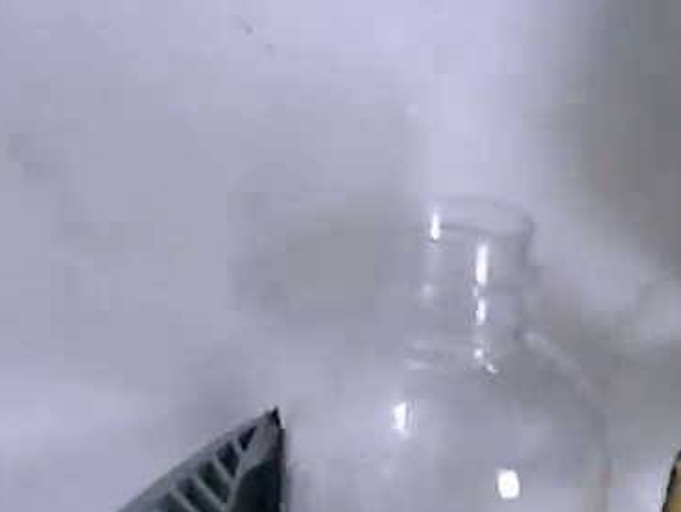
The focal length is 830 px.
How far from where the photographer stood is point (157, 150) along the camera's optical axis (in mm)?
115

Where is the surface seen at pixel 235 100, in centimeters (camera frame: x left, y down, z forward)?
(1.4, -2.1, 11.3)

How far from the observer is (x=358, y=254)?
0.394 feet

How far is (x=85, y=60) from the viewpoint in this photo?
0.112 metres

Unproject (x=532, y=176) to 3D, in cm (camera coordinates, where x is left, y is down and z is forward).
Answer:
(-2.6, -1.1, 11.6)

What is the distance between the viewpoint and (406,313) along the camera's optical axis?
123 mm

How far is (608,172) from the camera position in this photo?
116 mm

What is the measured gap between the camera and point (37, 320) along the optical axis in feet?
0.406

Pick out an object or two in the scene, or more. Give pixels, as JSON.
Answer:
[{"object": "clear open-necked bottle", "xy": [442, 498]}]

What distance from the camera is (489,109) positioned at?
113 mm

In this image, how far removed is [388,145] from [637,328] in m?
0.046

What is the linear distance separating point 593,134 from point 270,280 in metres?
0.049

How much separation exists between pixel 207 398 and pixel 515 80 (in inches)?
2.55

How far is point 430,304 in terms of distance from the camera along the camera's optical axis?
0.122m

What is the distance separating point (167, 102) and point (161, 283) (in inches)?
1.02
